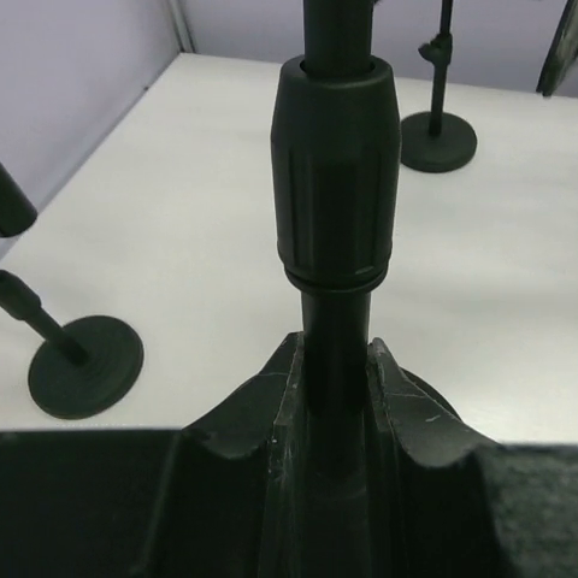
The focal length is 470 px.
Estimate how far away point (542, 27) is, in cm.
67.6
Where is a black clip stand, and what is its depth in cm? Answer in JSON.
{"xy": [437, 139], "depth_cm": 62.5}
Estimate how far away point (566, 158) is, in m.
0.612
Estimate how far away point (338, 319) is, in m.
0.103
